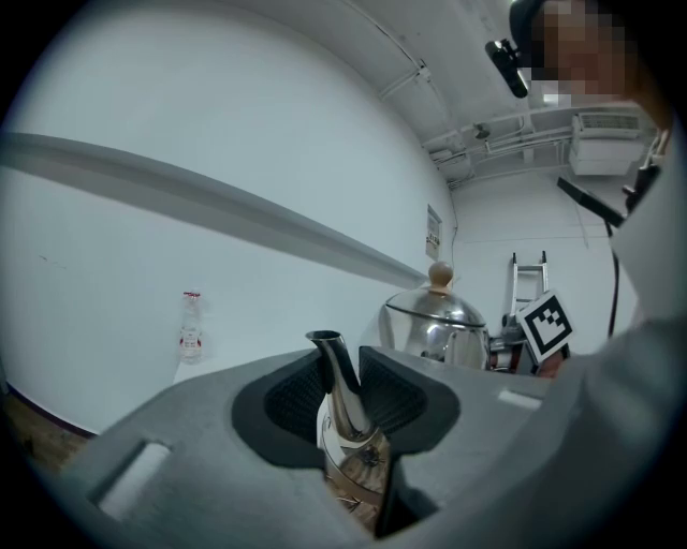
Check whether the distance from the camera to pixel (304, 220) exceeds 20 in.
Yes.
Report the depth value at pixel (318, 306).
Maybe 91.3 cm.
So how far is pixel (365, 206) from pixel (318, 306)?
Around 65.3 cm.
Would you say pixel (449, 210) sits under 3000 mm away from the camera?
Yes.
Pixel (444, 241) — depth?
183.9 cm.
